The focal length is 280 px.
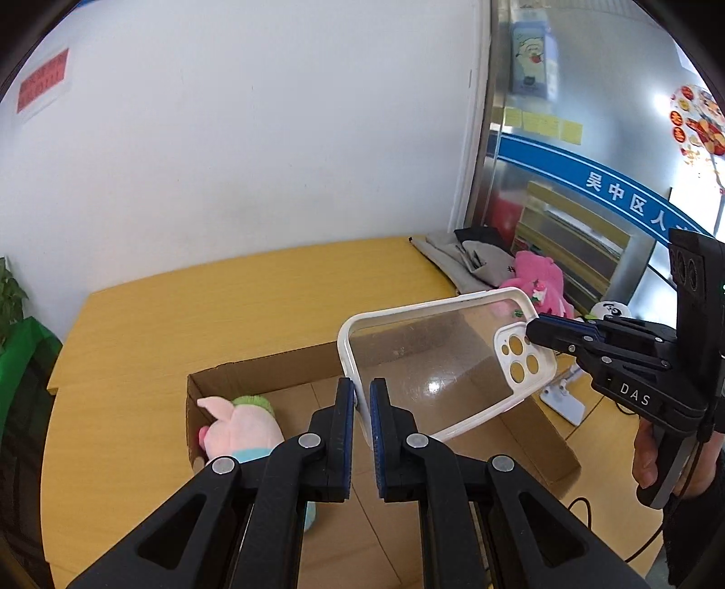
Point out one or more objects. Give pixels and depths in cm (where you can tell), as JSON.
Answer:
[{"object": "plush pig", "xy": [243, 431], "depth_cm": 25.6}, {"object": "cardboard box", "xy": [535, 422], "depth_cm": 31.8}, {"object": "desk", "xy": [227, 308], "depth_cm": 56.2}, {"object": "clear phone case", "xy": [435, 363]}]

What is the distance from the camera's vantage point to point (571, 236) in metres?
0.66

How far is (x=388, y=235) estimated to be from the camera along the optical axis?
0.93 m

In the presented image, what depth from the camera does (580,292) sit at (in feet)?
2.18

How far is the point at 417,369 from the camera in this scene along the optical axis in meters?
0.14

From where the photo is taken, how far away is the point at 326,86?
54.9 centimetres

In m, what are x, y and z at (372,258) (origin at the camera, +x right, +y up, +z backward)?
(0.041, 0.152, -0.785)

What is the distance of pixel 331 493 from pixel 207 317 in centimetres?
56.8

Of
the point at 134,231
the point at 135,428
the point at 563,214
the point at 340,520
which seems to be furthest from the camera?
the point at 563,214

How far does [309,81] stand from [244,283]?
0.56m

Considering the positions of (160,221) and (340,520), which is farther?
(160,221)

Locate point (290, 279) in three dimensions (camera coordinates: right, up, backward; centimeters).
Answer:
(-16.7, 7.9, -66.8)

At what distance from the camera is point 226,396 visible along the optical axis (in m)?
0.36

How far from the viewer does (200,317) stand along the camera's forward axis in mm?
533

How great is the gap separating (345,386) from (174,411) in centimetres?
39.6

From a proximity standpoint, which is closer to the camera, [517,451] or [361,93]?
[517,451]

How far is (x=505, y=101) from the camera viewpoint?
0.68 metres

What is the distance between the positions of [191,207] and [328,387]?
59.3 cm
